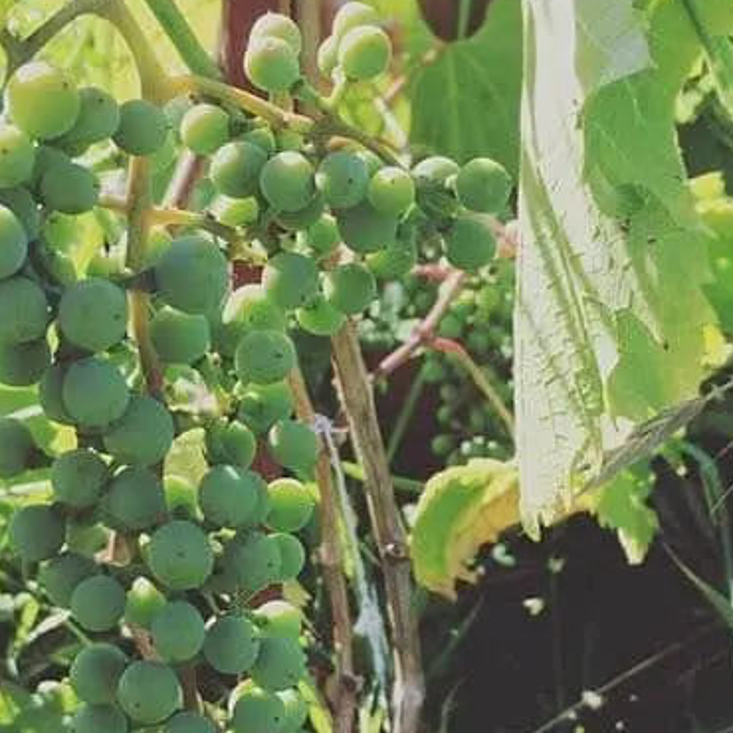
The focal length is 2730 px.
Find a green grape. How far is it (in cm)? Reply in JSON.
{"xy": [42, 100], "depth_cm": 39.7}
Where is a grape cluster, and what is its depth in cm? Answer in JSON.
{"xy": [149, 361], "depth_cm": 43.3}
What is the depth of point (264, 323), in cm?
45.3
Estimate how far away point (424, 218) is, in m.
0.467
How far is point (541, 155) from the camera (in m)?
0.458
